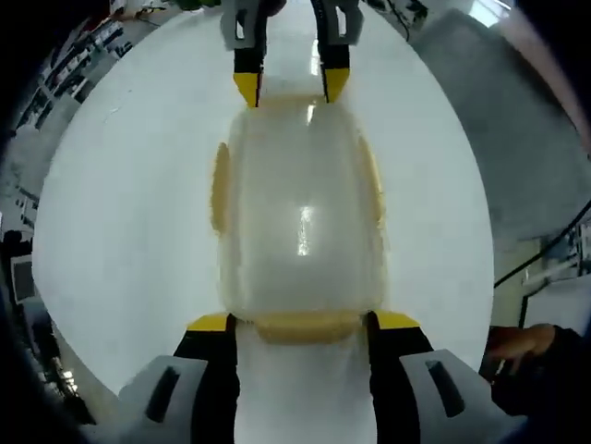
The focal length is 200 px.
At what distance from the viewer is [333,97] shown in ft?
0.486

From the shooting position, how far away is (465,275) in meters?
0.127

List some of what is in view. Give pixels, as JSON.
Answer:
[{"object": "round white counter", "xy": [120, 222]}, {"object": "clear rectangular plastic food container", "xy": [300, 213]}]

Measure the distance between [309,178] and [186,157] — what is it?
0.119 metres

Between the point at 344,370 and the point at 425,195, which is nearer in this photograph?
the point at 344,370

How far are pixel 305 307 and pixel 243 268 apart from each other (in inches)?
1.99

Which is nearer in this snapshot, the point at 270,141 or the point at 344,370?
the point at 344,370

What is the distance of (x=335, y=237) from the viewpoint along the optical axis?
0.136m

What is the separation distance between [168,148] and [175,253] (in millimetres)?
112

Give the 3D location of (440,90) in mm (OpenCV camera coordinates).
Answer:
(216, -203, 192)

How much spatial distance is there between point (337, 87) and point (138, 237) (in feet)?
0.733

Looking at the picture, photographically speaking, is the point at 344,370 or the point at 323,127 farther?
the point at 323,127

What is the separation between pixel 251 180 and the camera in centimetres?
14.7

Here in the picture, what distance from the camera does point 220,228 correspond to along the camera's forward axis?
13.8cm

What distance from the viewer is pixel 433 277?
128 millimetres

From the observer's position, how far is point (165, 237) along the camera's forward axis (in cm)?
13.7

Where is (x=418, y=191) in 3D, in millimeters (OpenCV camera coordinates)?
(101, -27, 146)

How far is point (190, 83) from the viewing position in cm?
18.9
